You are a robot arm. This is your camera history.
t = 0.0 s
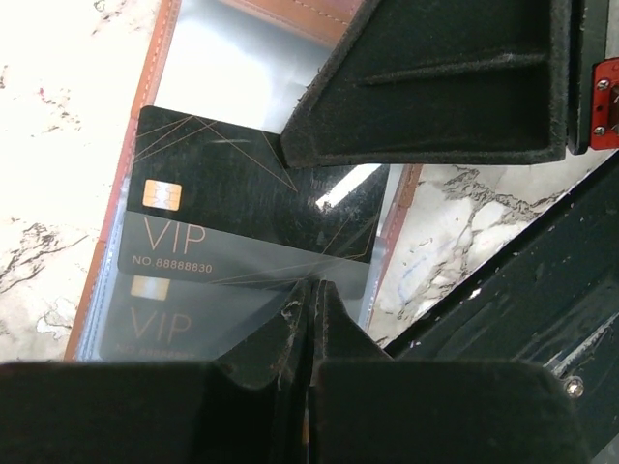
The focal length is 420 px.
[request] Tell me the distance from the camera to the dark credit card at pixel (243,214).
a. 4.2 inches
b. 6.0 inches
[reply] b
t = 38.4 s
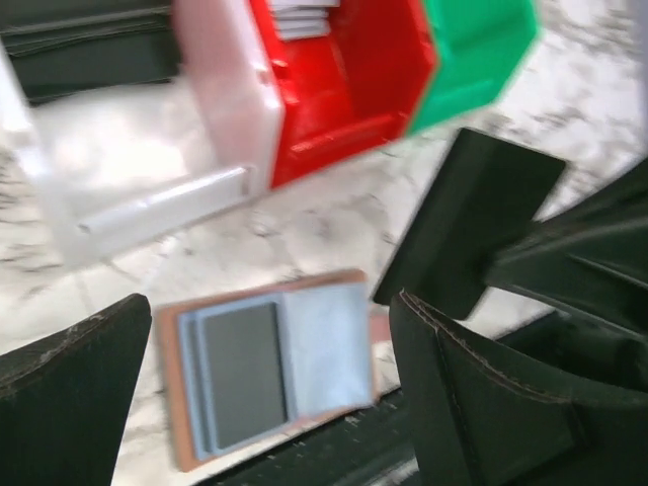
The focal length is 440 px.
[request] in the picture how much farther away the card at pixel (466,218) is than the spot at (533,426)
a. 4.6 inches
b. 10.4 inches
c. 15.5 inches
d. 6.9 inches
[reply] a
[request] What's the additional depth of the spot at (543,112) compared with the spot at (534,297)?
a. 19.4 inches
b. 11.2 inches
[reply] b
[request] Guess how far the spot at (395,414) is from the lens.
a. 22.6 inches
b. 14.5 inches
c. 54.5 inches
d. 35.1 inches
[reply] b
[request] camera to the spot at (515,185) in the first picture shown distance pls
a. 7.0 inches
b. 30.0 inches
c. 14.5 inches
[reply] a
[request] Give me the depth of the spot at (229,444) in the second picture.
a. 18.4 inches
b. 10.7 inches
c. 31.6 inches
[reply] b
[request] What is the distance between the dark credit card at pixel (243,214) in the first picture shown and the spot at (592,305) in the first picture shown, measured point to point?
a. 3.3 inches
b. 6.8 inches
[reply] b
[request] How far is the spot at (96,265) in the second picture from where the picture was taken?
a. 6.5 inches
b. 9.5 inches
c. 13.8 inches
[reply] b
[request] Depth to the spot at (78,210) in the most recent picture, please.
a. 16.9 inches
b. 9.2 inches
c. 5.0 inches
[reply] b
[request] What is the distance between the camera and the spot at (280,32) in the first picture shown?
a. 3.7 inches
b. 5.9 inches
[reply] b
